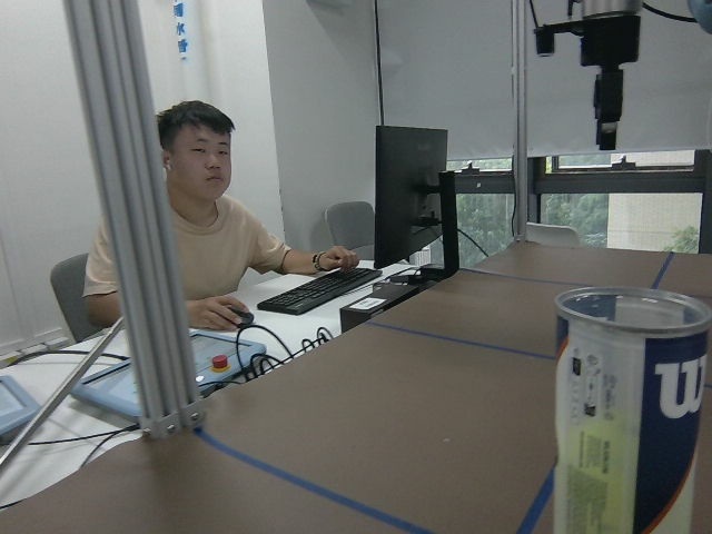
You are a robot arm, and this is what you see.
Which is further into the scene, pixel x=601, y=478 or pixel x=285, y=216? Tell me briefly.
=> Pixel x=285, y=216 lies farther out.
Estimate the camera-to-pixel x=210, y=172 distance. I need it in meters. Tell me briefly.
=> Roughly 1.31 metres.
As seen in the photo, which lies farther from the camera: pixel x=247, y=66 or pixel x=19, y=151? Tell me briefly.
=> I'd go with pixel x=247, y=66.
